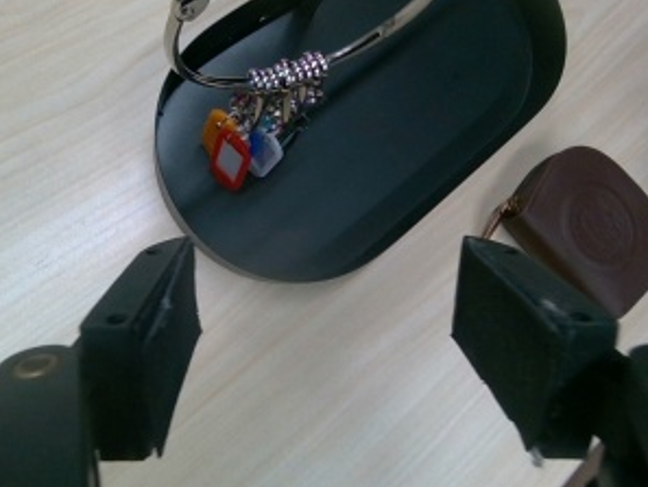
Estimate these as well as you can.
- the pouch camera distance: 32.0 cm
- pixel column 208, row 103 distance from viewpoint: 26.8 cm
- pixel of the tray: column 387, row 164
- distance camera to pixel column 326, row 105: 29.4 cm
